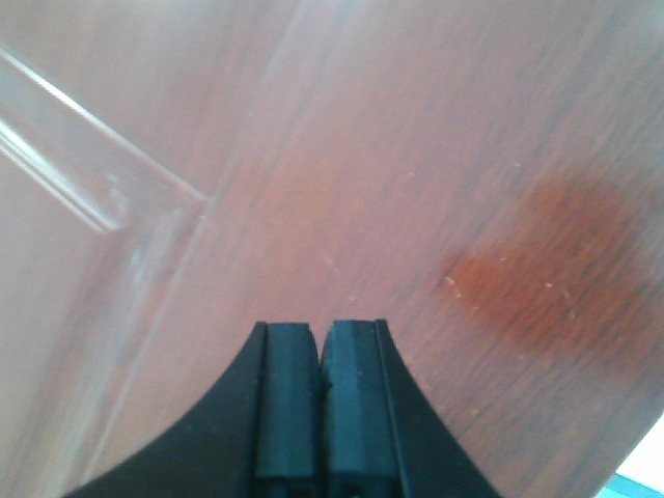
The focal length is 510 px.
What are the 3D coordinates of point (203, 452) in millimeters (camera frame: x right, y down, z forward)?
(-16, 32, 73)

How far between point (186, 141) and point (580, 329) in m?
0.169

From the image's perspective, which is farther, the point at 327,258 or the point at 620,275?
the point at 327,258

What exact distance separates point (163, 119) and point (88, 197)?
59 mm

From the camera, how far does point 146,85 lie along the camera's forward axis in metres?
0.230

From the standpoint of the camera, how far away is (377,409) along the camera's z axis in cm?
8.4

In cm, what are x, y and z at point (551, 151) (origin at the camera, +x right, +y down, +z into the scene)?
(7.4, -2.4, 16.6)

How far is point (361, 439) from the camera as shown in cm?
7.8

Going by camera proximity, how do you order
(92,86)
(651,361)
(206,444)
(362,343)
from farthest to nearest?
(92,86) → (651,361) → (362,343) → (206,444)

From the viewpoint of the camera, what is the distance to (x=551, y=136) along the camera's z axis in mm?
166

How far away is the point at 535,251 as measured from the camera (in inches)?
6.60

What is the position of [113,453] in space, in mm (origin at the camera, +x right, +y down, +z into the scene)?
(-98, 109, 246)

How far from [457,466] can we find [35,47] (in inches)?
10.58

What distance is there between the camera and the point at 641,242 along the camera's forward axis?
0.513ft

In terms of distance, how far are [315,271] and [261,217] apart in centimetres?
3.2

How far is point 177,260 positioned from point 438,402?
4.85 inches

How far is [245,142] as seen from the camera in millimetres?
213

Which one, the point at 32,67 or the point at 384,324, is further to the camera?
the point at 32,67

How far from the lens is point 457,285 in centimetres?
17.7

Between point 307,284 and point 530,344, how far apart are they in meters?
0.082

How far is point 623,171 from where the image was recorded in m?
0.158

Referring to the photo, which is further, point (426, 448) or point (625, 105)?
point (625, 105)

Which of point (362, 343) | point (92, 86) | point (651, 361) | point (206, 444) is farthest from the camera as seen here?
point (92, 86)
